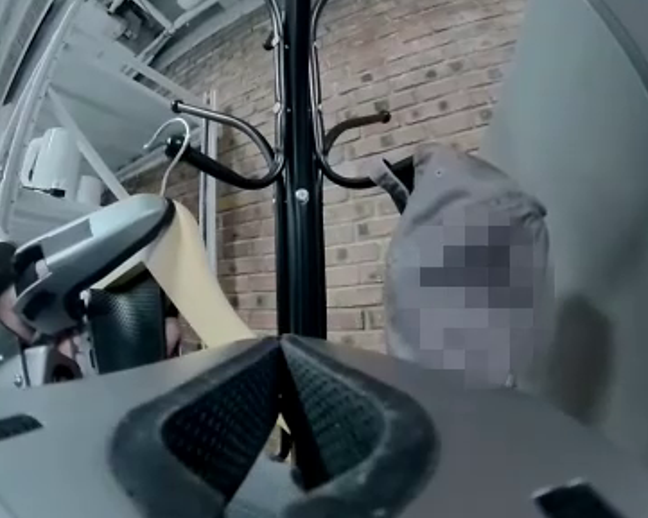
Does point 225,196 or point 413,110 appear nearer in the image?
point 413,110

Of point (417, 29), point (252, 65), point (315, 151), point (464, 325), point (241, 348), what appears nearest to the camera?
point (241, 348)

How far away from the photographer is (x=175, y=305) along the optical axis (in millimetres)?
155

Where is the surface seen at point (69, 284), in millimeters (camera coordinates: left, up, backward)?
(138, -20, -113)

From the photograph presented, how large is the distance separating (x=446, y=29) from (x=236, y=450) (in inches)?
41.71

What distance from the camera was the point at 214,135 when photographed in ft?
2.910

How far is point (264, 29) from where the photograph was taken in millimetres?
928

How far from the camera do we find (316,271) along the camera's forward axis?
27.7 centimetres

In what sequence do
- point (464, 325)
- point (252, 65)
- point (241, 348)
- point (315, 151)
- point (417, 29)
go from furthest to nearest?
point (252, 65) > point (417, 29) > point (315, 151) > point (464, 325) > point (241, 348)

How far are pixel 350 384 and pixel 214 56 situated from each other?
1501 millimetres

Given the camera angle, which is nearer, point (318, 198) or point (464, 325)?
point (464, 325)

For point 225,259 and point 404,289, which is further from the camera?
point 225,259

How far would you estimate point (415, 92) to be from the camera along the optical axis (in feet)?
2.309

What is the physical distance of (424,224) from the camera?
18.0 cm

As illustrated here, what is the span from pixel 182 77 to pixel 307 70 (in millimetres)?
1410

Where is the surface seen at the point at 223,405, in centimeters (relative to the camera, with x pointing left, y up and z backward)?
(2.8, -4.5, -7.5)

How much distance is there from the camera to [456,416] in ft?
0.202

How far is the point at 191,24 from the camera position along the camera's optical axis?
1.127 m

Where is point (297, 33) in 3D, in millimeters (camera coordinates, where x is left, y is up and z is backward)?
(16, 182, -174)

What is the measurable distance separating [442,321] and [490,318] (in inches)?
1.27

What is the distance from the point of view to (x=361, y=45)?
764mm

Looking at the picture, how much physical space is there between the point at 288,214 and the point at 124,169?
1.365 m

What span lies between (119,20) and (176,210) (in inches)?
66.54
